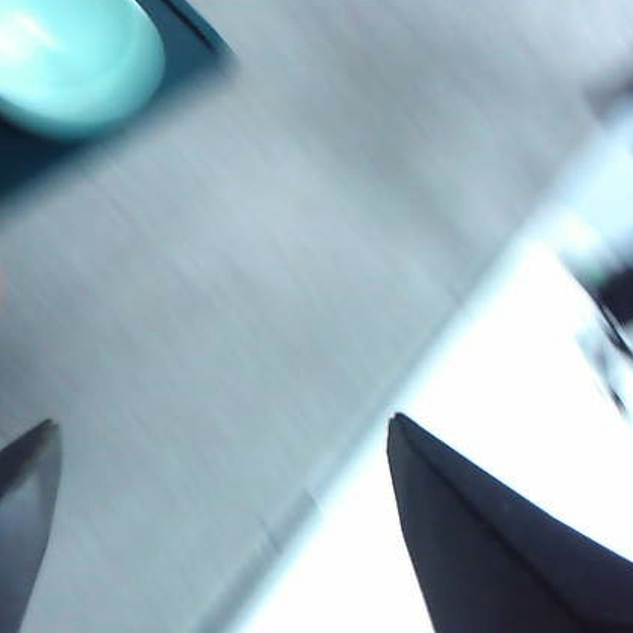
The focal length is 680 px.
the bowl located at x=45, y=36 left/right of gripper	Left.
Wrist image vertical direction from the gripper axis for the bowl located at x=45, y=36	Up.
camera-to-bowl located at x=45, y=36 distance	46.0 cm.
